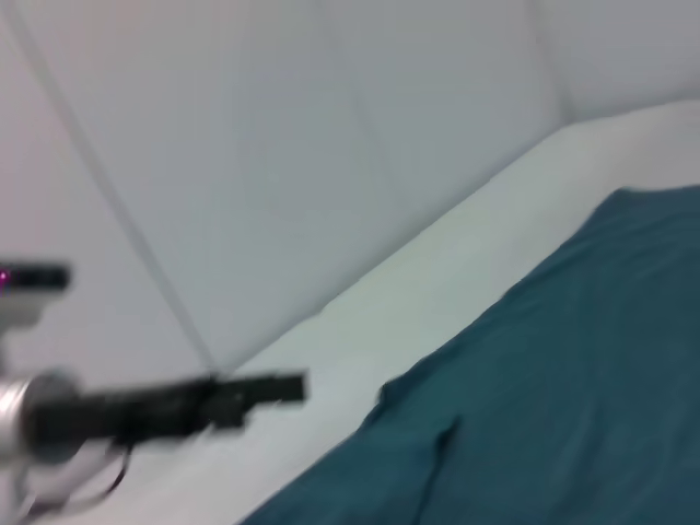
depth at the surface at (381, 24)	39.2 inches
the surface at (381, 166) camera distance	40.1 inches
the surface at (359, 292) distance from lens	36.9 inches
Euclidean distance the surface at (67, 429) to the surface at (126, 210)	18.8 inches
